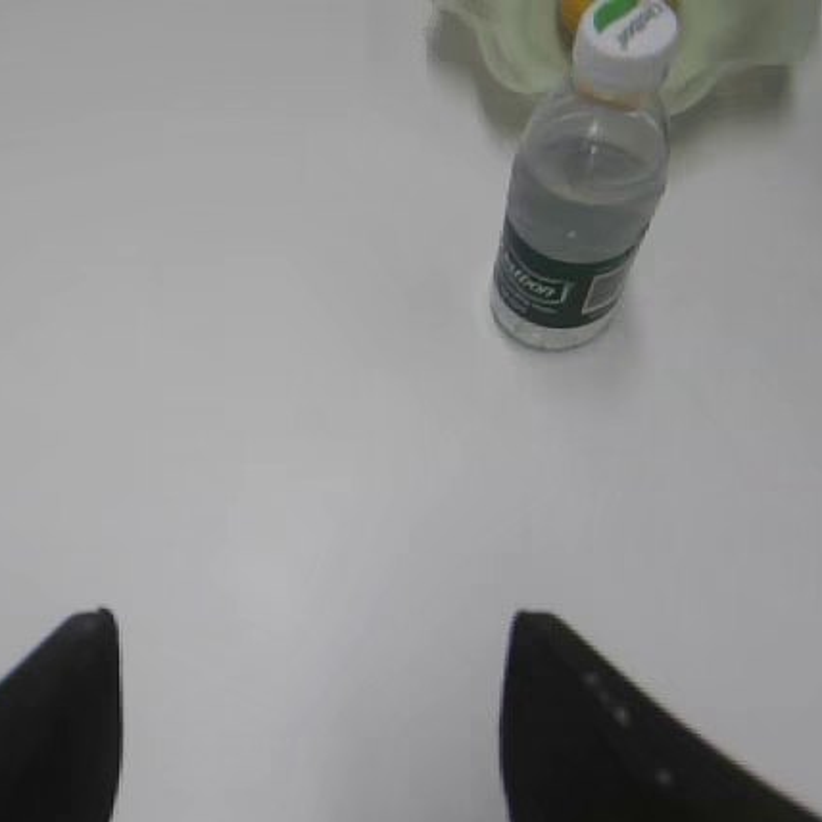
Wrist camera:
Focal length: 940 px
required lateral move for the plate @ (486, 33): right
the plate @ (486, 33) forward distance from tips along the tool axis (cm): 42.8
